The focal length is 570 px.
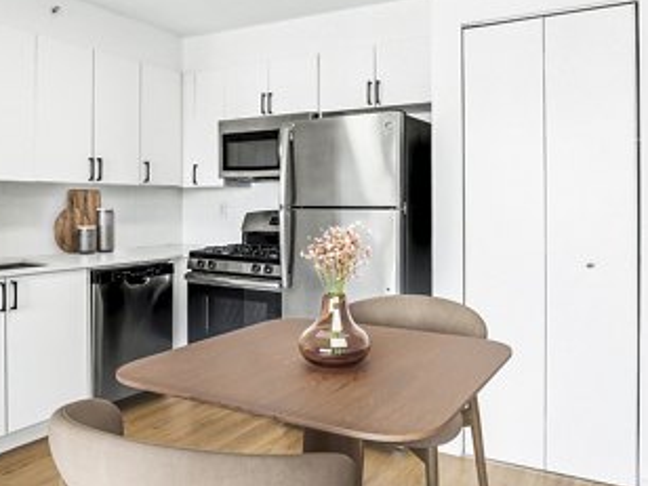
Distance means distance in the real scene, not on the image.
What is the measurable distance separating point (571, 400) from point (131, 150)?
309cm

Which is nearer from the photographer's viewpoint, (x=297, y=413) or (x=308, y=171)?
(x=297, y=413)

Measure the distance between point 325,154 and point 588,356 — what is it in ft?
5.48

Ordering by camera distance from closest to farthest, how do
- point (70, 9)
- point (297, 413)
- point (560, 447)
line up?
point (297, 413), point (560, 447), point (70, 9)

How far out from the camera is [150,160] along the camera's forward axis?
4049mm

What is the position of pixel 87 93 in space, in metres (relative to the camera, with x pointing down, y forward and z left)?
(-0.96, 3.55, 1.50)

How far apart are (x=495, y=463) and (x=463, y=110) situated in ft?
5.83

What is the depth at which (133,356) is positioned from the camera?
3.58 metres

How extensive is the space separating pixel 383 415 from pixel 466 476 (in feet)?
5.93

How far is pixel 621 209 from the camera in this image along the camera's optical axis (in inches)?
100

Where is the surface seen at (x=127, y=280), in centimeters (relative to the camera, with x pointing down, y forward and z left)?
(22, 351, 120)

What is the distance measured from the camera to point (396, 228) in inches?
116

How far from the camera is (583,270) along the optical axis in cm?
265

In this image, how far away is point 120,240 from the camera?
4.23 metres

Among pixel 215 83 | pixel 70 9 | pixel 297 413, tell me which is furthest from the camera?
pixel 215 83

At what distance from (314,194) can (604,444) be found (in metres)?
1.88

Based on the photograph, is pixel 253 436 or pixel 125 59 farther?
pixel 125 59

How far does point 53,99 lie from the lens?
3.35m

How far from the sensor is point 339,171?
122 inches

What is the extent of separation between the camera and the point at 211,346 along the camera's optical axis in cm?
174

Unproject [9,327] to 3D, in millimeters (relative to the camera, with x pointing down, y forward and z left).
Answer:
(414, 2913, 1585)

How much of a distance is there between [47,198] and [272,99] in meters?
1.63

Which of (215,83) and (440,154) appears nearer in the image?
(440,154)
